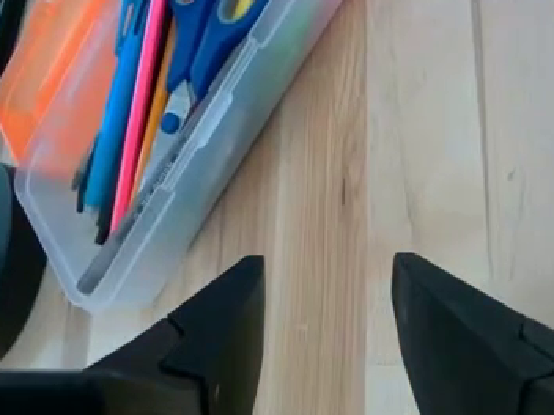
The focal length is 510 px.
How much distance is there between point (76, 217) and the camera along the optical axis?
297 mm

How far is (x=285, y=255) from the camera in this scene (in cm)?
21.1

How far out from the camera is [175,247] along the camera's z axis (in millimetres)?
236

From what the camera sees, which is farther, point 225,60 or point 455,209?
point 225,60

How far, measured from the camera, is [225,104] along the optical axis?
0.674ft

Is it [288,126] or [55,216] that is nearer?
[288,126]

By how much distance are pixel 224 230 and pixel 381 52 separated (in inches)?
4.12

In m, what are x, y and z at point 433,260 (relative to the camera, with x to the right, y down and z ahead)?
(0.052, 0.017, 0.169)

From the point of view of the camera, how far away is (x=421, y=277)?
0.091 m

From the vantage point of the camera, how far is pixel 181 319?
75 millimetres

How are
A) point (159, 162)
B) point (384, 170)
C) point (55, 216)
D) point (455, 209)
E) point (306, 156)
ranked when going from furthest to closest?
point (55, 216) > point (159, 162) > point (306, 156) > point (384, 170) > point (455, 209)

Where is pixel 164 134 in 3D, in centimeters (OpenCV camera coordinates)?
(-5.5, -3.6, 25.0)

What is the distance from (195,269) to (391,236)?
0.335 feet

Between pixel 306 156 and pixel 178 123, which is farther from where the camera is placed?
pixel 178 123

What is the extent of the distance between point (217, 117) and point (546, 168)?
121 mm

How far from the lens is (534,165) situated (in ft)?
0.509

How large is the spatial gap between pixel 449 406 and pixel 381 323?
96 millimetres

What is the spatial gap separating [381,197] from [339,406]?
0.075m

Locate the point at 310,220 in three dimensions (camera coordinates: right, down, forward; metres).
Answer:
(0.014, 0.005, 0.206)

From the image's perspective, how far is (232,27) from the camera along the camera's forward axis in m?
0.235

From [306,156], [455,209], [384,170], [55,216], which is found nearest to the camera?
[455,209]

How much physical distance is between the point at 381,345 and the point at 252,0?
0.169 m

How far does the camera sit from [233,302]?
0.081 metres
